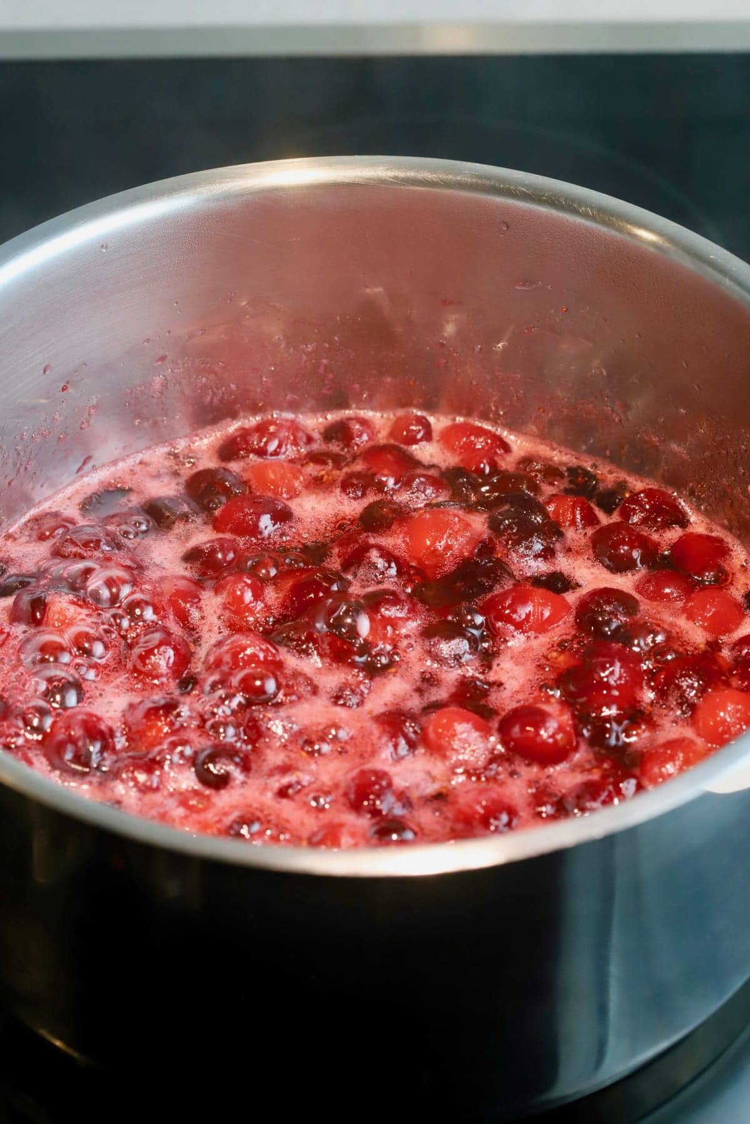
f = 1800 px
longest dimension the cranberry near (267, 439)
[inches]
0.8

